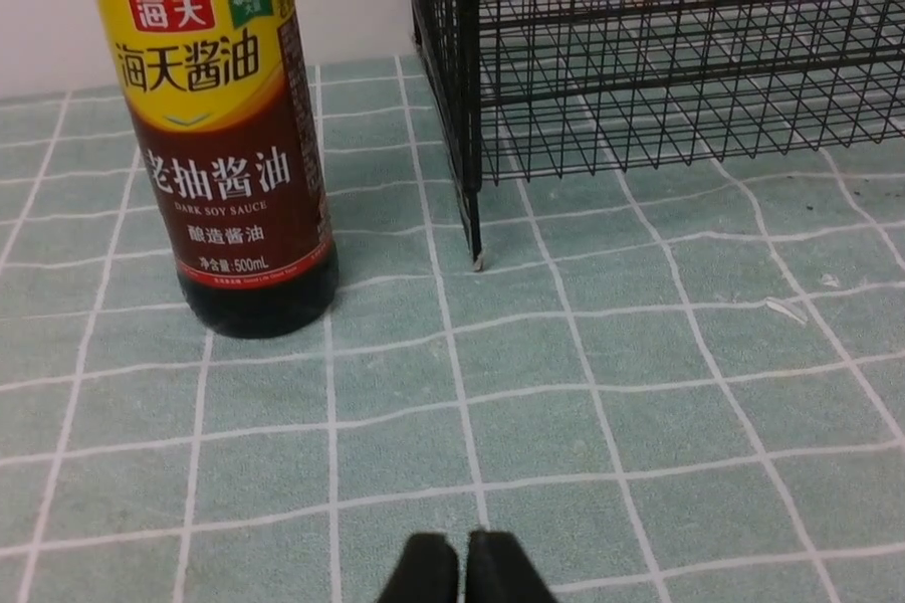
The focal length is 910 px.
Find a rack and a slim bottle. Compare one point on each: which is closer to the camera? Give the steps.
Rack: at (699, 80), depth ≈ 49.8 cm
Slim bottle: at (237, 170), depth ≈ 30.0 cm
Depths: 30.0 < 49.8
Closer: slim bottle
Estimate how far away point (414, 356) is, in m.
0.34
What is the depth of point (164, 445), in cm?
30.8
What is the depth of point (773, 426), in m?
0.30
